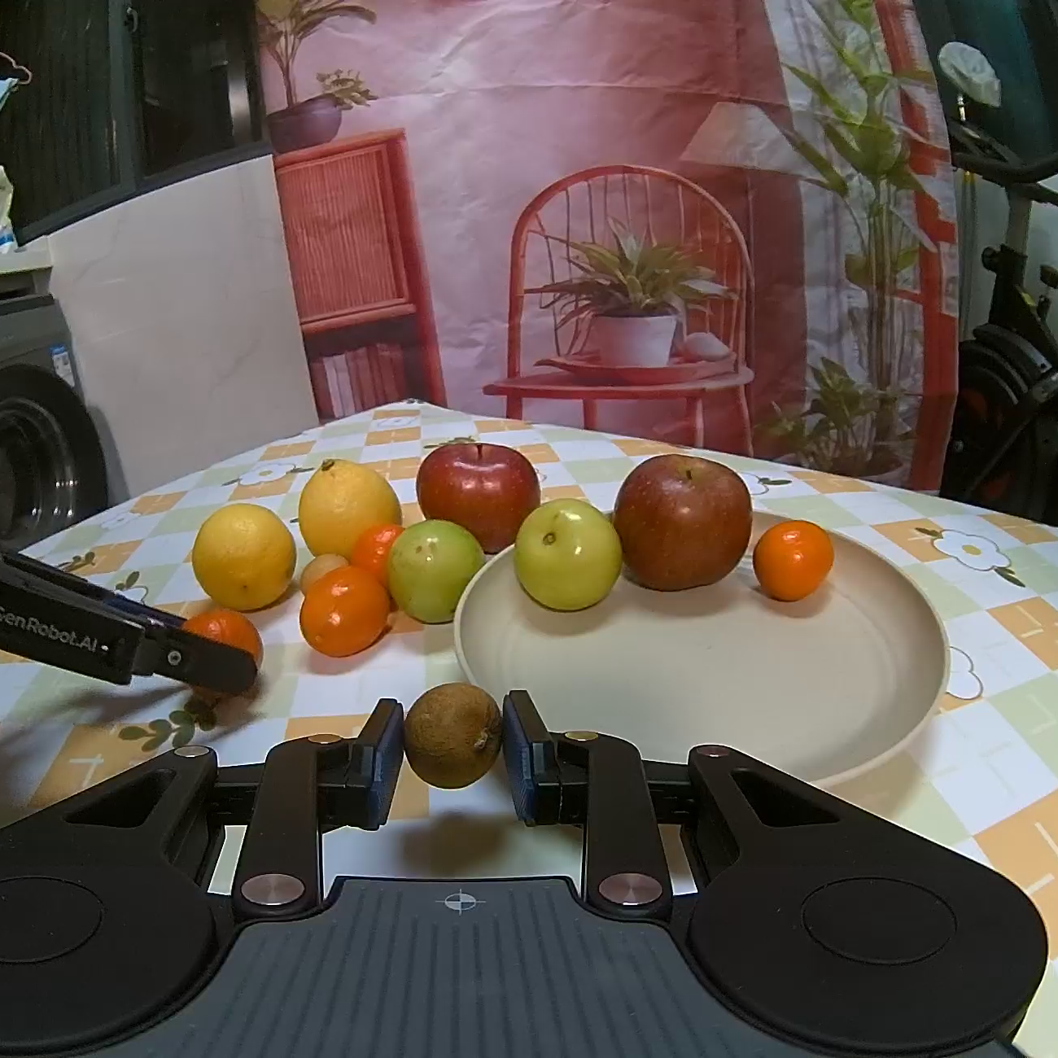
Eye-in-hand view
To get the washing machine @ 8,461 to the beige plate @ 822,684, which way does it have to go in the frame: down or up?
down
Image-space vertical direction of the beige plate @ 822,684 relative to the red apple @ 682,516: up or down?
down
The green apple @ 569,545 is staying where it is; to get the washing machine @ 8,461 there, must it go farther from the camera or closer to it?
closer
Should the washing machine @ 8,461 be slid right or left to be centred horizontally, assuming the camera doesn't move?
right
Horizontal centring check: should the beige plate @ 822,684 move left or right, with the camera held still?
left
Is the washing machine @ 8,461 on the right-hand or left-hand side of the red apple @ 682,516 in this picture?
left
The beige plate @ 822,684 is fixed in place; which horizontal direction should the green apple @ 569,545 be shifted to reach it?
right
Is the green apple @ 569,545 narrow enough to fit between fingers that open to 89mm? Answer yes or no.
yes
